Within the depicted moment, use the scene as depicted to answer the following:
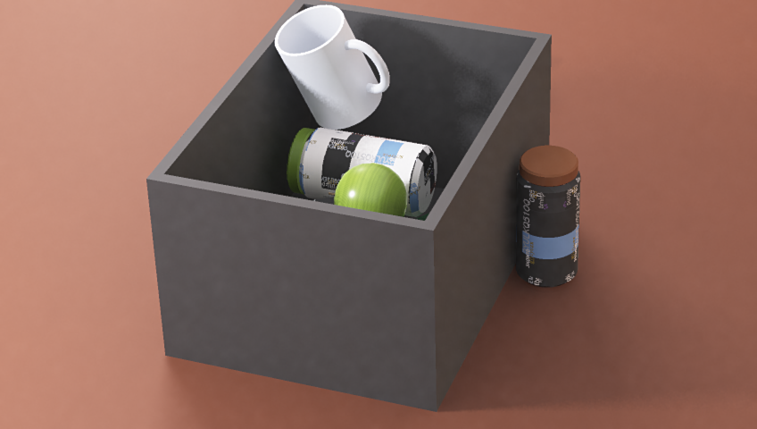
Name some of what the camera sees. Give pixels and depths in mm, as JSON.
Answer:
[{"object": "jar", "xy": [345, 151], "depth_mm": 2277}]

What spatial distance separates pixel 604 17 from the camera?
2.764 meters

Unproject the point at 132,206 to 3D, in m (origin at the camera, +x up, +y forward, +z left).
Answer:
(0.010, 2.418, 0.286)

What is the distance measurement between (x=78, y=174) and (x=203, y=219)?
460 millimetres

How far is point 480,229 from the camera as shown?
6.992 feet

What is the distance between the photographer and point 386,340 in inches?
81.17

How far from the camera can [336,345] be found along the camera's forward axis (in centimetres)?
208.8

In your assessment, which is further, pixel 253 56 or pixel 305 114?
pixel 305 114

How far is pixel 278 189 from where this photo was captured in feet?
7.805

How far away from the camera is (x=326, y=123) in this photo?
2310 mm

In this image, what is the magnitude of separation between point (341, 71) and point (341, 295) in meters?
0.315

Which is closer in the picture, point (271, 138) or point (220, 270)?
point (220, 270)

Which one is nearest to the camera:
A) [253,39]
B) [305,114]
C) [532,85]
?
[532,85]

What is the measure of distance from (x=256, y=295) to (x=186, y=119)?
0.540 meters

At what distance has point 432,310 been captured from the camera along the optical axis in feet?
6.627

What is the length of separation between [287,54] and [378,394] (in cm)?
39.4

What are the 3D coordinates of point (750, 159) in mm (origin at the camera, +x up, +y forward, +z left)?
(65, 2463, -440)

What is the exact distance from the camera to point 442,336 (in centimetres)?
206.1
